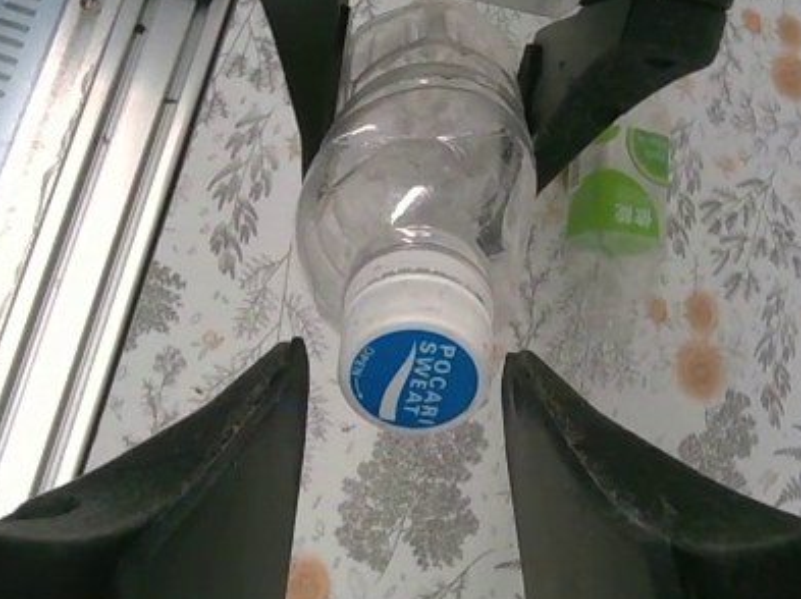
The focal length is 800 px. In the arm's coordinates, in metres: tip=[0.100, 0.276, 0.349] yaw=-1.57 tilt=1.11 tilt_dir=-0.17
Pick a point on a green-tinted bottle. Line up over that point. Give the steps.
Green-tinted bottle: pixel (624, 206)
Going straight down, the gripper lands at: (404, 366)
Offset right in the picture ≈ 0.239 m
Offset up in the picture ≈ 0.132 m
Picture right, in the arm's axes = (cos(yaw), sin(yaw)) = (cos(-1.57), sin(-1.57)) = (0.001, -1.000)
Picture up, in the arm's axes = (-sin(yaw), cos(yaw)) = (1.000, 0.001)
Move = offset right × picture right + offset up × picture up = 0.239 × (0.001, -1.000) + 0.132 × (1.000, 0.001) = (0.132, -0.239) m
Target = tip + move = (0.100, 0.276) + (0.132, -0.239) = (0.232, 0.037) m
Distance to move = √(0.132² + (-0.239)²) = 0.273 m
Lined up before moving (within 0.02 m)? 0.273 ≥ 0.02, so no
